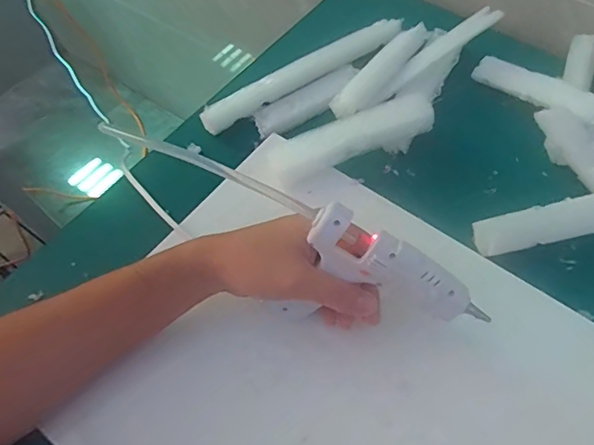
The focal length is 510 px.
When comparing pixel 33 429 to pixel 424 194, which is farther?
pixel 424 194

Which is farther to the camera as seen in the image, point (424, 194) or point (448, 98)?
point (448, 98)

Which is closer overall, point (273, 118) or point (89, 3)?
point (273, 118)

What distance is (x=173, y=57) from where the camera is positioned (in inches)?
63.48

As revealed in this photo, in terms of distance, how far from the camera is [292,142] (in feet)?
1.566

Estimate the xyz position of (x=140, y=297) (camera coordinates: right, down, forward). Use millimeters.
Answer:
(-109, 52, 387)

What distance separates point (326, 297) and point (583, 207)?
22.9 centimetres

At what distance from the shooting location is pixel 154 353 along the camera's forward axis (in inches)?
16.13

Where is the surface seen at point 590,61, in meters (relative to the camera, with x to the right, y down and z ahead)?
(0.310, -0.169, 0.495)

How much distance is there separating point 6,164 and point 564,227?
1.597 m

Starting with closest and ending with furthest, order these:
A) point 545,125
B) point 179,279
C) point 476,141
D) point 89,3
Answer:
point 179,279, point 545,125, point 476,141, point 89,3

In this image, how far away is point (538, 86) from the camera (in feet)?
1.547

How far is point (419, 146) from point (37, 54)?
61.90 inches

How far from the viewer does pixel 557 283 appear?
410 mm

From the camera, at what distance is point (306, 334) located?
0.400m

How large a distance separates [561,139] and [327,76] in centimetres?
24.6

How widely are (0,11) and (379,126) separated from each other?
149.2 cm

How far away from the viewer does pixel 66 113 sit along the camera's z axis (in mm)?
1621

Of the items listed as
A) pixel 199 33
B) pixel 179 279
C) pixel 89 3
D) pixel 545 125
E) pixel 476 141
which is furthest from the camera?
pixel 199 33

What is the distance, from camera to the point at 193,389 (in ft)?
1.321

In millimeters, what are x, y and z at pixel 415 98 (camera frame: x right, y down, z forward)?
(113, -118, 468)

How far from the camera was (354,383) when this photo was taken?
384 millimetres

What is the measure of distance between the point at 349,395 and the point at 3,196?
1315 mm
